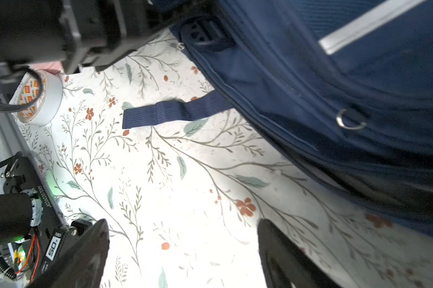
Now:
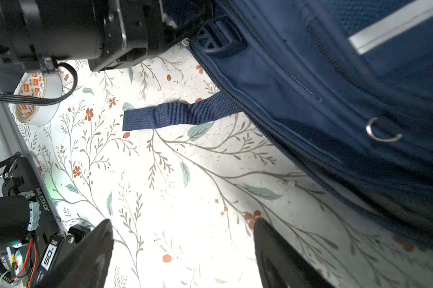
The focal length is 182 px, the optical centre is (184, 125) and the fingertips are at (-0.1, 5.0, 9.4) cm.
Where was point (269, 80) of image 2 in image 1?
[256, 78]
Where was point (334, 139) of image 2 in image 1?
[313, 130]
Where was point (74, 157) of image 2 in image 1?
[75, 155]
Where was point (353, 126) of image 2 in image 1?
[327, 118]
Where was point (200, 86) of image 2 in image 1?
[195, 86]
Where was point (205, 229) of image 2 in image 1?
[201, 217]
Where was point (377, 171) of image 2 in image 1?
[347, 155]
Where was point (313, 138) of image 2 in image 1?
[294, 130]
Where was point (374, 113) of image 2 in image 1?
[343, 105]
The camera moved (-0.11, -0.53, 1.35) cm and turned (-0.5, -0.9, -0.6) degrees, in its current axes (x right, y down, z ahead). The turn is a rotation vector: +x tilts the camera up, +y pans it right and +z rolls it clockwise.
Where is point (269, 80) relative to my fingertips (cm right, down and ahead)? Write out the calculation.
Match in image 1: (256, 78)
Lens distortion: small
With the camera's turn undone = (256, 78) rotated by (0.5, 0.9, 0.6) degrees = (260, 77)
Shift in x = 260 − 269 = -9 px, too small to triangulate
Depth ≈ 13.4 cm
Right of the camera = (x − centre x) × depth / focal length = (269 − 184) × 13.4 / 182 = 6.3 cm
Down from the camera = (y − centre y) × depth / focal length = (80 − 125) × 13.4 / 182 = -3.3 cm
From the fingertips = (right, down, depth) − fingertips = (6.3, -3.3, 13.4) − (-0.1, 5.0, 9.4) = (6.4, -8.3, 4.0) cm
Between the fingers? no
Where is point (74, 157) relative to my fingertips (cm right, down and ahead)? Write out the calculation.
Match in image 1: (75, 155)
Lens distortion: small
With the camera's turn undone = (75, 155) rotated by (0.5, 0.9, 0.6) degrees = (79, 152)
Shift in x = 79 − 74 = 5 px, too small to triangulate
Depth ≈ 26.2 cm
Right of the camera ≈ -15.9 cm
Down from the camera ≈ 4.3 cm
From the fingertips = (right, down, depth) − fingertips = (-15.9, 4.3, 26.2) − (-0.1, 5.0, 9.4) = (-15.8, -0.7, 16.8) cm
Between the fingers? no
